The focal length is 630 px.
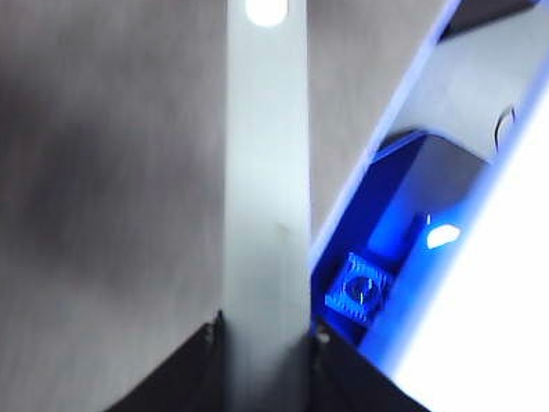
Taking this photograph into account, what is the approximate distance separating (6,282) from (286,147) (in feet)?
0.528

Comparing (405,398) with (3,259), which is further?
(3,259)

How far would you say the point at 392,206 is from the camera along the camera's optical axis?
908 mm

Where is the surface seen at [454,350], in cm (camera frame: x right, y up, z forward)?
(7.3, -5.9, 25.7)

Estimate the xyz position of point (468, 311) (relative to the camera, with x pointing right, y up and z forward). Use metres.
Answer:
(0.079, -0.044, 0.259)

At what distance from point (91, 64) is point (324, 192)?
10.5cm

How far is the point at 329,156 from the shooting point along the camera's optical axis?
0.255 metres

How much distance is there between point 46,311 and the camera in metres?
0.238

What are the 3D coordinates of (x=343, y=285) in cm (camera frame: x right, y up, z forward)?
(9.6, -11.0, 86.7)

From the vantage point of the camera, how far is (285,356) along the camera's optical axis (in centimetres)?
11.8

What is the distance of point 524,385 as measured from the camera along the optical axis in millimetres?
262

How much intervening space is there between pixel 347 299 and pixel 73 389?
0.657 m

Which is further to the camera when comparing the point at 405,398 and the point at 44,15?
the point at 44,15

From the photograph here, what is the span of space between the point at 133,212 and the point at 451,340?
0.138m

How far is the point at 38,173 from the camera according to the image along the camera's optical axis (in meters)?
0.242

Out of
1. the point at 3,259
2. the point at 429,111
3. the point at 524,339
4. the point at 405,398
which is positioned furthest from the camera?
the point at 429,111

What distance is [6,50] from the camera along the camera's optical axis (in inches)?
9.66

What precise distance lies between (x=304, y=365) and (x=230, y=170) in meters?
0.040

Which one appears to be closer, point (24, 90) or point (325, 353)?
point (325, 353)

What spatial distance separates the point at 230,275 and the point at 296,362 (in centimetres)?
2.1

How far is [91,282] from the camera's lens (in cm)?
24.1

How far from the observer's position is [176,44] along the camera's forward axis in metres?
0.253

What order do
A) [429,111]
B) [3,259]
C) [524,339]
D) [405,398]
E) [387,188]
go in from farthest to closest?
[429,111] → [387,188] → [524,339] → [3,259] → [405,398]
